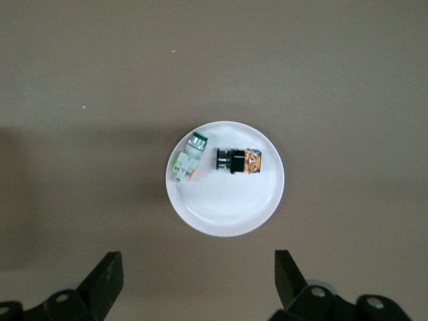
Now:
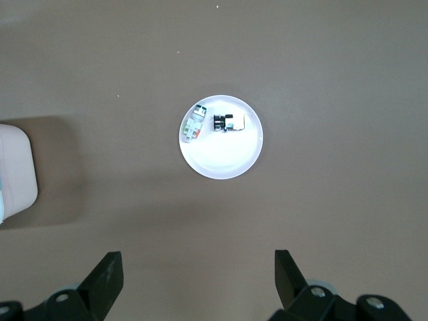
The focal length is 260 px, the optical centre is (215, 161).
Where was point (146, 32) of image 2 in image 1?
[128, 17]
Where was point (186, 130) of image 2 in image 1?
[177, 169]
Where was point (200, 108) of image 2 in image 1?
[199, 138]
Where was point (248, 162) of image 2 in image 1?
[261, 216]
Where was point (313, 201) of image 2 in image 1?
[342, 272]
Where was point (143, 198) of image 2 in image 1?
[113, 248]
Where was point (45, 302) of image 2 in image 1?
on the gripper
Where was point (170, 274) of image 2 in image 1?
out of view
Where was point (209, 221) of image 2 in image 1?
[200, 285]
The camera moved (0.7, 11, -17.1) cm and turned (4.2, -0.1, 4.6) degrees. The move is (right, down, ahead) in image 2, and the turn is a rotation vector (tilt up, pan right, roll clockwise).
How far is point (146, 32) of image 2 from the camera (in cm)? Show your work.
Match in image 1: (128, 17)
Lens distortion: small
Corrected for the turn = (128, 17) rotated by (-4.2, 0.1, -4.6) degrees = (121, 48)
Parallax in x = 121 - 146 = -25 px
Pixels from centre = 121 - 215 = -94 px
Depth = (focal length * move right - pixels from centre * move ahead) / parallax = (260 * 0.7 - (-94) * (-17.1)) / (-25) = (182 - 1607.4) / (-25) = -1425.4 / (-25) = 57.0 cm
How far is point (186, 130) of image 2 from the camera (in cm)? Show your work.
Match in image 1: (177, 169)
Lens distortion: small
Corrected for the turn = (177, 169) rotated by (-4.2, 0.1, -4.6) degrees = (179, 191)
Parallax in y = 191 - 130 = 61 px
Pixels from centre = 191 - 161 = 30 px
Depth = (focal length * move down - pixels from centre * move ahead) / parallax = (260 * 11 - 30 * (-17.1)) / 61 = (2860 - (-513)) / 61 = 3373 / 61 = 55.3 cm
